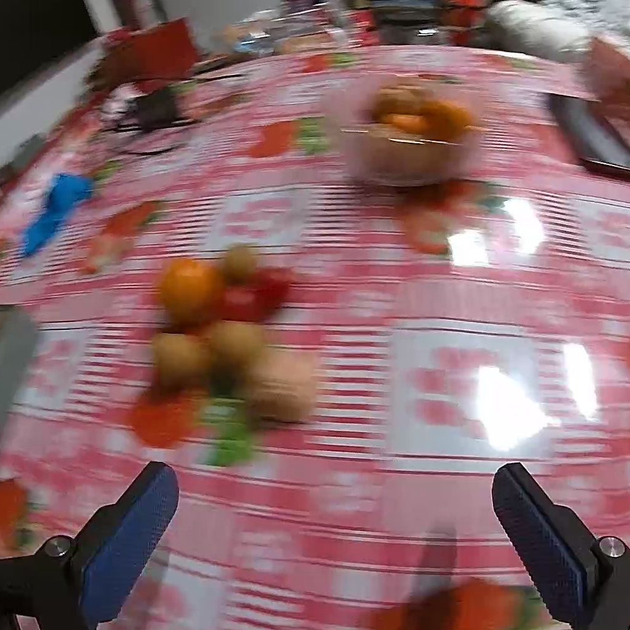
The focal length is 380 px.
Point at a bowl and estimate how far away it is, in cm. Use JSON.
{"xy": [380, 153], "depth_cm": 21.0}
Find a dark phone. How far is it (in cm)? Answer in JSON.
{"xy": [601, 147], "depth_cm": 23.6}
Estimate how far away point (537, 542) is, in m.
0.08
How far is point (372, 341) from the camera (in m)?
0.18
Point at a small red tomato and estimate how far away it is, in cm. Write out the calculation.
Position in the image: (239, 302)
Endpoints: (219, 302), (259, 305)
Apparent span = √((259 − 219)² + (305 − 302)²) = 40 px
Actual span ≈ 2.0 cm
Depth = focal length × actual span / apparent span = 380 × 2.0 / 40 = 19.0 cm
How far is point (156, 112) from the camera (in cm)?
37.1
